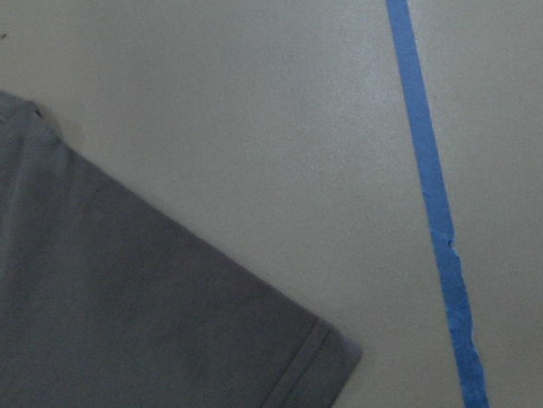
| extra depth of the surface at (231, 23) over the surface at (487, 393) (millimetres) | 54 |
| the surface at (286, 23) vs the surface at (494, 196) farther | surface at (286, 23) |
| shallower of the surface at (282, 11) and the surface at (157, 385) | surface at (157, 385) |
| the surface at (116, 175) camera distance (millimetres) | 216 |
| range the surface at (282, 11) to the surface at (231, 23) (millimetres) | 27 |
